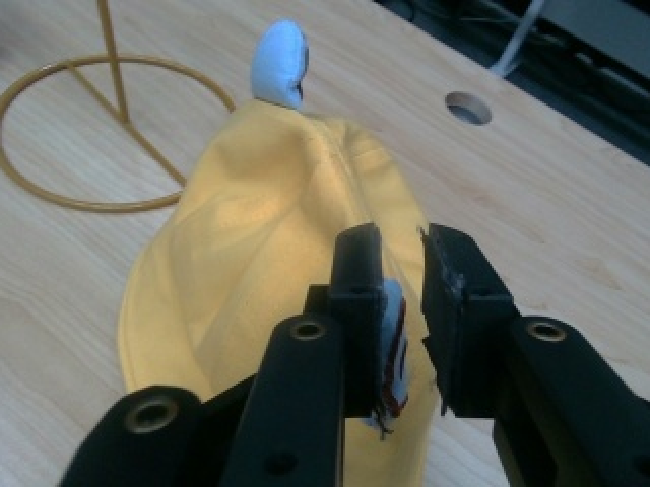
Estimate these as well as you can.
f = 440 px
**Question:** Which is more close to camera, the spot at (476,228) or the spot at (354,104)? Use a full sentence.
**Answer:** Of the spot at (476,228) and the spot at (354,104), nearest the camera position is the spot at (476,228).

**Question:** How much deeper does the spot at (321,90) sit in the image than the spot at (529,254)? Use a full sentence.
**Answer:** Along the optical axis, the spot at (321,90) is offset behind the spot at (529,254) by 2.6 in.

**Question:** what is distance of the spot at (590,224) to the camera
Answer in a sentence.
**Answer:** The camera's distance to the spot at (590,224) comes out to 14.4 in.

